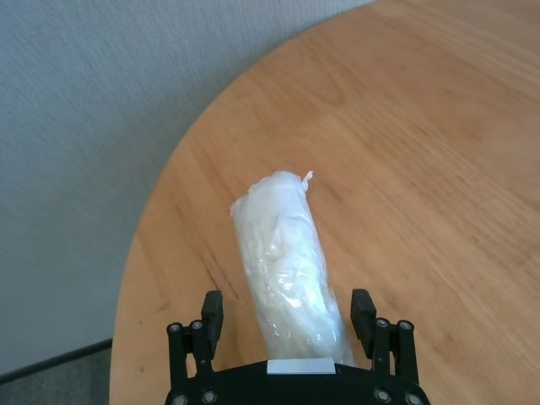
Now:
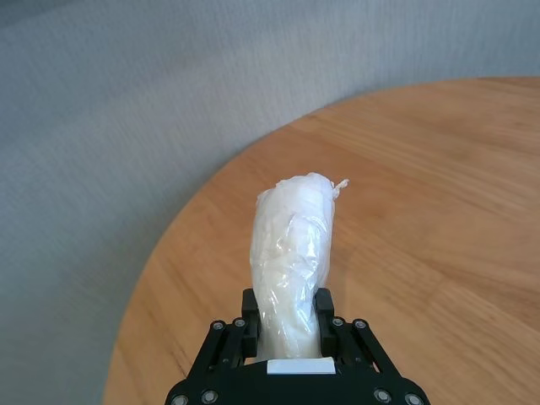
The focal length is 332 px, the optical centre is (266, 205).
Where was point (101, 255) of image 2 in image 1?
[120, 133]
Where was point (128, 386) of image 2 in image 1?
[148, 283]
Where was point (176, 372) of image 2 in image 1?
[205, 280]
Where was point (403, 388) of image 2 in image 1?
on the gripper
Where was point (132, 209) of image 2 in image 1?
[160, 84]
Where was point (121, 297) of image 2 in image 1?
[138, 184]
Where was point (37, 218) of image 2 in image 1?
[48, 75]
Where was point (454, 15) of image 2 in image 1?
out of view
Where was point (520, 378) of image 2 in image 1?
out of view
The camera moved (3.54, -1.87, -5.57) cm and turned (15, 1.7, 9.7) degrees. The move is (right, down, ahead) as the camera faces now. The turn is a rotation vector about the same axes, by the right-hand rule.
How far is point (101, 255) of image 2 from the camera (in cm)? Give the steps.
In image 1: (120, 133)
Lens distortion: small
Corrected for the turn = (120, 133) rotated by (-15, -1.7, -9.7) degrees = (107, 247)
Parallax in y = 247 - 255 = -8 px, too small to triangulate
Estimated depth ≈ 45.2 cm
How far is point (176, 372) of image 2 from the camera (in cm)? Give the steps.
In image 1: (205, 280)
Lens distortion: small
Corrected for the turn = (205, 280) rotated by (-15, -1.7, -9.7) degrees = (211, 392)
Parallax in x = 211 - 176 = 35 px
Pixels from centre = 211 - 266 = -55 px
Depth = (focal length · move right - pixels from centre · move ahead) / parallax = (332 · 3.54 - (-55) · (-5.57)) / 35 = (1175.28 - 306.35) / 35 = 868.93 / 35 = 24.8 cm
